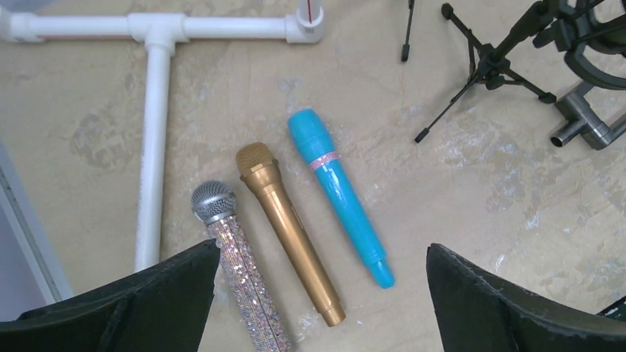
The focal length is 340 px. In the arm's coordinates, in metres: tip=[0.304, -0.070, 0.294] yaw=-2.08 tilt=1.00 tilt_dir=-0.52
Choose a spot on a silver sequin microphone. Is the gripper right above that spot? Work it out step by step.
Silver sequin microphone: pixel (213, 197)
Where the gripper would land: (328, 247)
Gap right in the picture ≈ -0.128 m
Gap up in the picture ≈ 0.053 m
Picture right, in the arm's axes = (cos(yaw), sin(yaw)) = (cos(-2.08), sin(-2.08)) = (-0.487, -0.873)
Picture up, in the arm's axes = (-sin(yaw), cos(yaw)) = (0.873, -0.487)
Move = gap right * picture right + gap up * picture up = -0.128 * (-0.487, -0.873) + 0.053 * (0.873, -0.487) = (0.109, 0.086) m
Target = tip + move = (0.304, -0.070) + (0.109, 0.086) = (0.413, 0.016) m
Length of the move = sqrt(0.109^2 + 0.086^2) = 0.139 m
Lined up (within 0.02 m)? 0.139 >= 0.02, so no
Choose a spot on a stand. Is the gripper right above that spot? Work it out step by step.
Stand: pixel (488, 71)
Where the gripper would land: (328, 247)
Gap right in the picture ≈ 0.185 m
Gap up in the picture ≈ 0.204 m
Picture right, in the arm's axes = (cos(yaw), sin(yaw)) = (cos(-2.08), sin(-2.08)) = (-0.487, -0.873)
Picture up, in the arm's axes = (-sin(yaw), cos(yaw)) = (0.873, -0.487)
Move = gap right * picture right + gap up * picture up = 0.185 * (-0.487, -0.873) + 0.204 * (0.873, -0.487) = (0.088, -0.261) m
Target = tip + move = (0.304, -0.070) + (0.088, -0.261) = (0.392, -0.331) m
Length of the move = sqrt(0.088^2 + (-0.261)^2) = 0.275 m
Lined up (within 0.02 m)? 0.275 >= 0.02, so no
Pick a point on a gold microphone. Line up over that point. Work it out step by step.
Gold microphone: pixel (255, 158)
Where the gripper would land: (328, 247)
Gap right in the picture ≈ -0.084 m
Gap up in the picture ≈ 0.100 m
Picture right, in the arm's axes = (cos(yaw), sin(yaw)) = (cos(-2.08), sin(-2.08)) = (-0.487, -0.873)
Picture up, in the arm's axes = (-sin(yaw), cos(yaw)) = (0.873, -0.487)
Move = gap right * picture right + gap up * picture up = -0.084 * (-0.487, -0.873) + 0.100 * (0.873, -0.487) = (0.128, 0.025) m
Target = tip + move = (0.304, -0.070) + (0.128, 0.025) = (0.432, -0.045) m
Length of the move = sqrt(0.128^2 + 0.025^2) = 0.130 m
Lined up already (within 0.02 m)? 0.130 >= 0.02, so no
